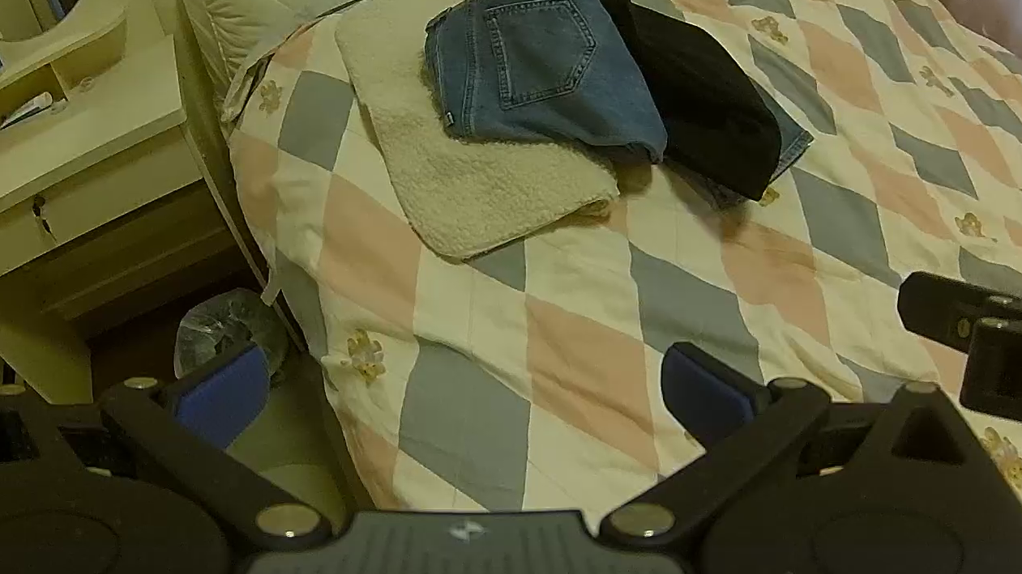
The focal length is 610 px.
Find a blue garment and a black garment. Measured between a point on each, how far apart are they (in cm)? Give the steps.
Blue garment: at (529, 58), depth ≈ 65.5 cm
Black garment: at (723, 131), depth ≈ 62.0 cm
Gap across the image ≈ 22.7 cm
Depth gap = 65.5 - 62.0 = 3.5 cm
Total distance = √(gap across the image² + depth gap²) = √(22.7² + 3.5²) = 23.0 cm
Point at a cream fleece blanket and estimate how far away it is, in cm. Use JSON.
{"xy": [471, 197], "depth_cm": 67.1}
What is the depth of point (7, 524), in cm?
4.7
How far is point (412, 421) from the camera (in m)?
0.536
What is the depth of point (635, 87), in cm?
63.7
